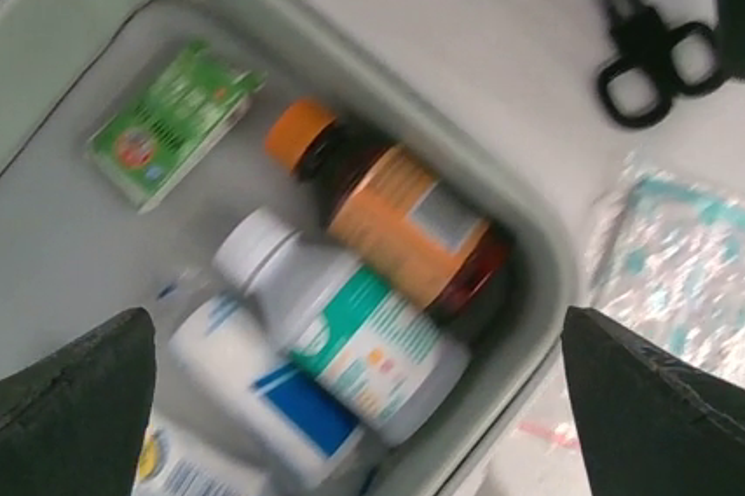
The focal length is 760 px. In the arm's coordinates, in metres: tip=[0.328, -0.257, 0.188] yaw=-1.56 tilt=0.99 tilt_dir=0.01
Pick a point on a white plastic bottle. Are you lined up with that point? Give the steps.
White plastic bottle: at (349, 329)
Spot straight below the gripper: (363, 323)
Offset right in the picture ~ -0.005 m
Offset up in the picture ~ -0.002 m
Picture right, in the arm's axes = (cos(yaw), sin(yaw)) = (cos(-1.56), sin(-1.56)) = (0.011, -1.000)
Picture up, in the arm's axes = (-sin(yaw), cos(yaw)) = (1.000, 0.011)
Move = offset right * picture right + offset up * picture up = -0.005 * (0.011, -1.000) + (-0.002) * (1.000, 0.011) = (-0.002, 0.005) m
New position = tip + move = (0.328, -0.257) + (-0.002, 0.005) = (0.326, -0.252) m
Distance to move = sqrt((-0.002)**2 + 0.005**2) = 0.005 m
Lined up (within 0.02 m)? 0.005 < 0.02, so yes
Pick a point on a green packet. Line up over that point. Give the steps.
Green packet: at (164, 128)
Spot straight below the gripper: (363, 323)
Offset right in the picture ~ -0.078 m
Offset up in the picture ~ 0.077 m
Picture right, in the arm's axes = (cos(yaw), sin(yaw)) = (cos(-1.56), sin(-1.56)) = (0.011, -1.000)
Picture up, in the arm's axes = (-sin(yaw), cos(yaw)) = (1.000, 0.011)
Move = offset right * picture right + offset up * picture up = -0.078 * (0.011, -1.000) + 0.077 * (1.000, 0.011) = (0.076, 0.079) m
New position = tip + move = (0.328, -0.257) + (0.076, 0.079) = (0.404, -0.178) m
Distance to move = sqrt(0.076**2 + 0.079**2) = 0.110 m
Lined up to begin with (within 0.02 m)? 0.110 >= 0.02, so no
